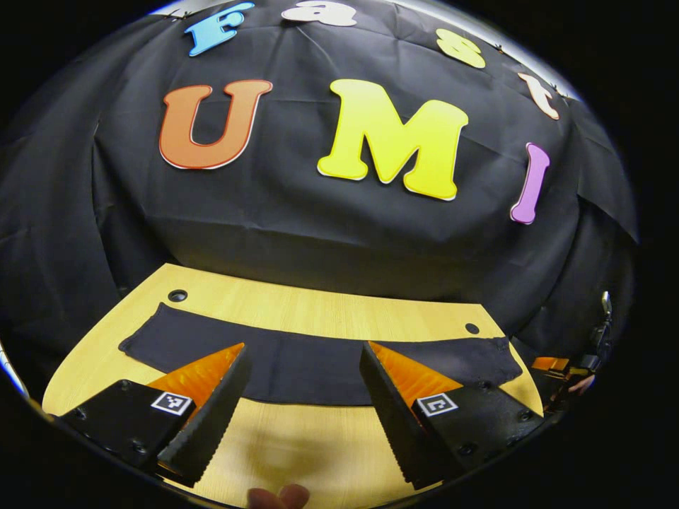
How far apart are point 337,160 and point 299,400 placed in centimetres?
54.7

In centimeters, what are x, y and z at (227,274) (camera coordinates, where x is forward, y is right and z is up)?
(62.7, -34.0, -7.0)

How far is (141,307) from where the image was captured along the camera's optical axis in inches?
14.91

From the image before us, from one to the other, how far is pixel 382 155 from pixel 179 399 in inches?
21.64

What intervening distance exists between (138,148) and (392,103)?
68.0 cm

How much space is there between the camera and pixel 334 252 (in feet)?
1.925

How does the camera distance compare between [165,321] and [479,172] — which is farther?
[479,172]

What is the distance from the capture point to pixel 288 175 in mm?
486

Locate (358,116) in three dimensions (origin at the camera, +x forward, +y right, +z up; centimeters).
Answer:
(42.3, 5.3, 35.1)

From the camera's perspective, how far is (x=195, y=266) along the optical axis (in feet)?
1.988

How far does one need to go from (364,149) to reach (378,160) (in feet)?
0.142

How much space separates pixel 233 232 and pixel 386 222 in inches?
15.58

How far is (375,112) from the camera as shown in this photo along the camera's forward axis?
1.367 ft

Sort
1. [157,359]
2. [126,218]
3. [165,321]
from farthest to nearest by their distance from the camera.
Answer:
1. [126,218]
2. [165,321]
3. [157,359]

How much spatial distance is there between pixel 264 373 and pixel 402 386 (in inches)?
13.18

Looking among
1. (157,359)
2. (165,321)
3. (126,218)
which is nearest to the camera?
(157,359)

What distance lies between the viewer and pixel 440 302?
73.1cm

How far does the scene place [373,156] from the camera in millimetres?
466

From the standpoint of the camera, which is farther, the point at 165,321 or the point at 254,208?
the point at 254,208

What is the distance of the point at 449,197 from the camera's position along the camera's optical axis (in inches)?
20.53

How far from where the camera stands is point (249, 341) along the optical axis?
39.9 cm

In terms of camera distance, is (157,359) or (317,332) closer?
(157,359)

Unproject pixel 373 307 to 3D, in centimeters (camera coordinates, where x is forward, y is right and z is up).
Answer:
(63.1, 10.1, -17.3)
